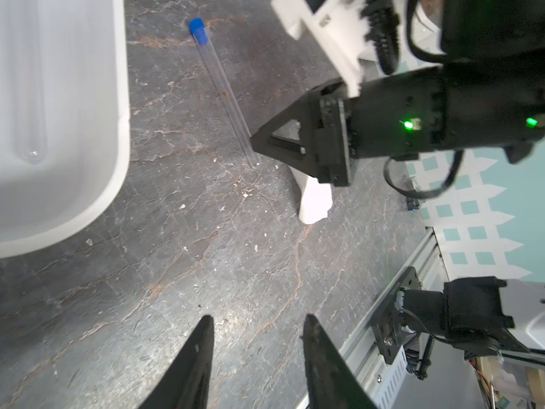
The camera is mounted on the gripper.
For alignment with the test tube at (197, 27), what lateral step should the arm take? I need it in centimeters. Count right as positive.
-6.3
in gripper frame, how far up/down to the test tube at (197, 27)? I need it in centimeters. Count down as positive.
-13.1
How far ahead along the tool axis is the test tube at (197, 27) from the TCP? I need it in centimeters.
23.9
